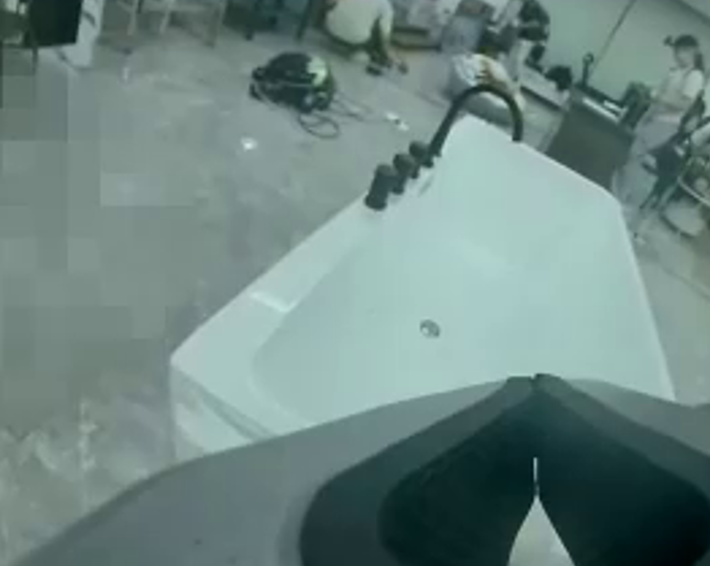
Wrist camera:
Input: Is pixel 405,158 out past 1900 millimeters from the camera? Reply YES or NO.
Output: NO
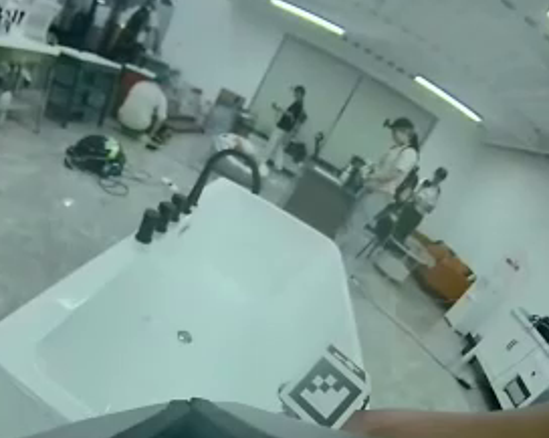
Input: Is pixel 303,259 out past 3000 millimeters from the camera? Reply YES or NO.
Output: NO
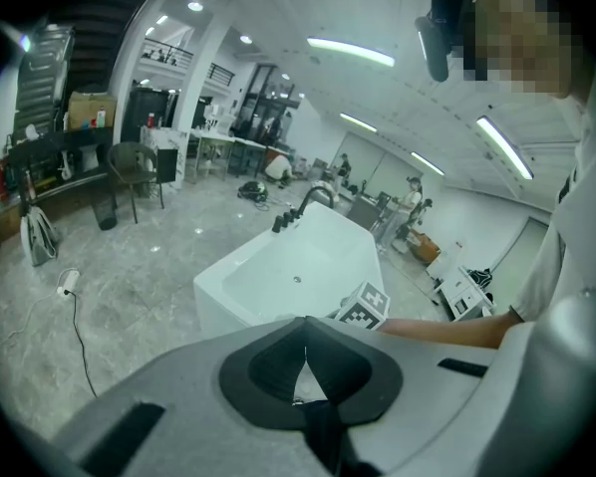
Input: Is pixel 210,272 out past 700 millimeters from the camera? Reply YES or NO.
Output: NO
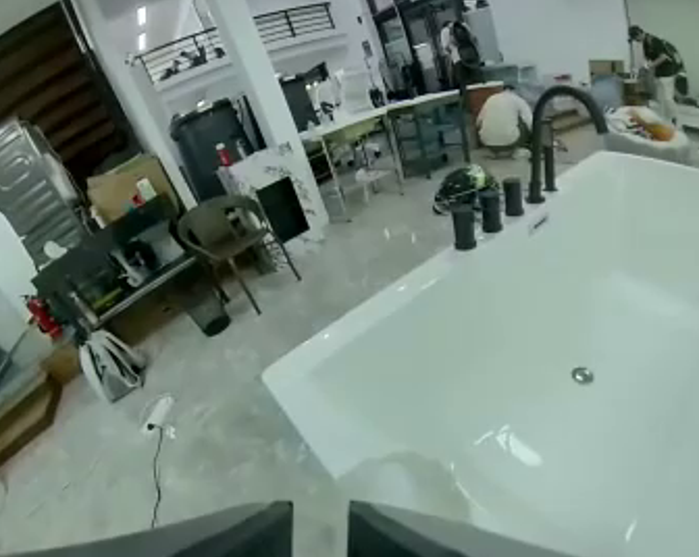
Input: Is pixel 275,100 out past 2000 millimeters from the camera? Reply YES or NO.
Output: YES
